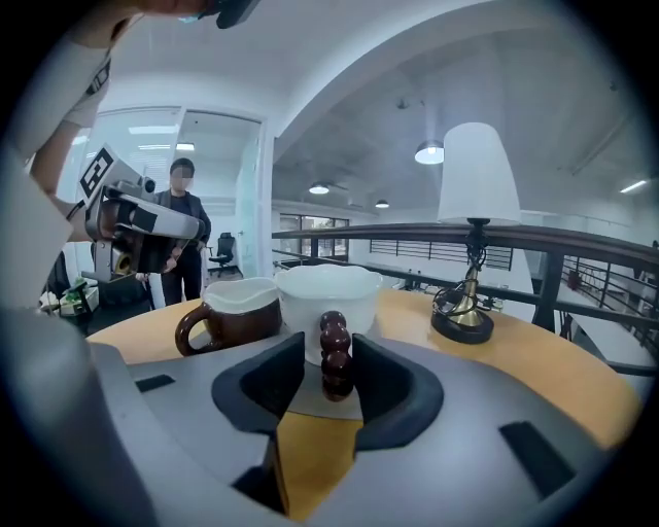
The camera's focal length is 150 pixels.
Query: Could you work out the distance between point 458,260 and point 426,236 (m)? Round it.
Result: 5.3
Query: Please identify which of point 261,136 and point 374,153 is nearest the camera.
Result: point 261,136
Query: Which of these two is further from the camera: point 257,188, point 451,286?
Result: point 257,188
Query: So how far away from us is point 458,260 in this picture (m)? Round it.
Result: 4.2
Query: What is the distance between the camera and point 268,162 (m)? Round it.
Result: 1.5
